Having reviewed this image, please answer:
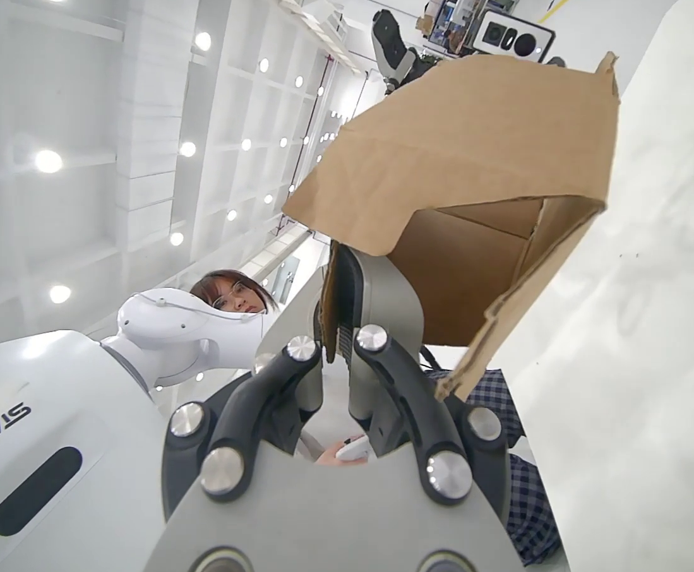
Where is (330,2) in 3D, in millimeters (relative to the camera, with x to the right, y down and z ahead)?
(-251, -4097, 3881)

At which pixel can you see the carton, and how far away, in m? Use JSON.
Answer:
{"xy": [477, 146], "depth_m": 0.084}

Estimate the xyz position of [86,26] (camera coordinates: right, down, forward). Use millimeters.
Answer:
(-2629, -2599, 2567)

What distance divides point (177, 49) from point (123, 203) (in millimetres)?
2031

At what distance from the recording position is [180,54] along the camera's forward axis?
337.5cm

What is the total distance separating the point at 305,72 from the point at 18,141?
4.552 meters

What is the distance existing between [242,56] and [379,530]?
5625 millimetres

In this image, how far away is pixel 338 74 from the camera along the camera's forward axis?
5.681 meters

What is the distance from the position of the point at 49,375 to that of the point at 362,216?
33.5 cm

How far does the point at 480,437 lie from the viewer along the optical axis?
0.069 meters

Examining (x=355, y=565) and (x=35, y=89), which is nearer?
(x=355, y=565)

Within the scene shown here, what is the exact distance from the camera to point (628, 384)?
27.8 cm

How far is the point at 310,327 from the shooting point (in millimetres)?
100

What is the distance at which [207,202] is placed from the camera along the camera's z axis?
4.855 m

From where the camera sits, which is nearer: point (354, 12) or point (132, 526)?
point (132, 526)

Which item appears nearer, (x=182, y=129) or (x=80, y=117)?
(x=80, y=117)

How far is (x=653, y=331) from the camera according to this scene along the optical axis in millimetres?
266

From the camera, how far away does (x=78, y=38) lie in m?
2.574
